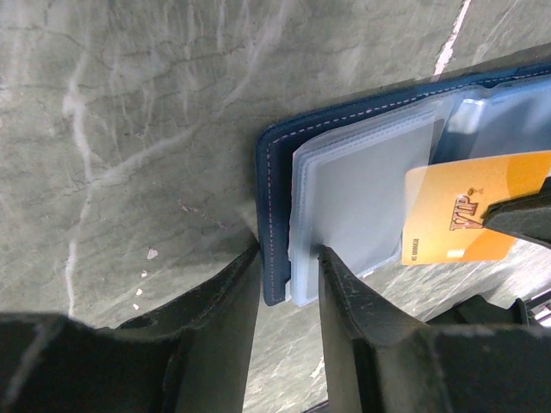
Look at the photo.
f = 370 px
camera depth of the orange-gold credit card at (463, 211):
15.7 centimetres
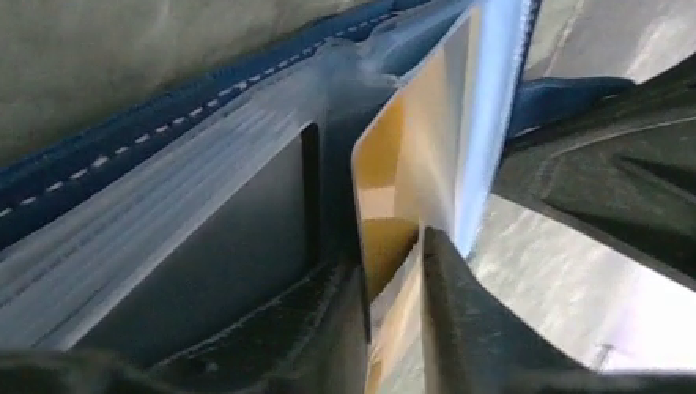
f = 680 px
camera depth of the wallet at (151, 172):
9.6 centimetres
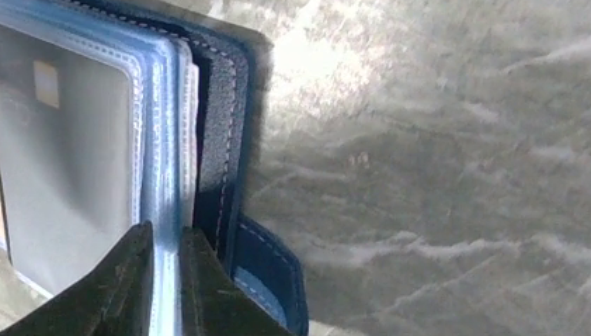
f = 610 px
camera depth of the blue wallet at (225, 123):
13.1 centimetres
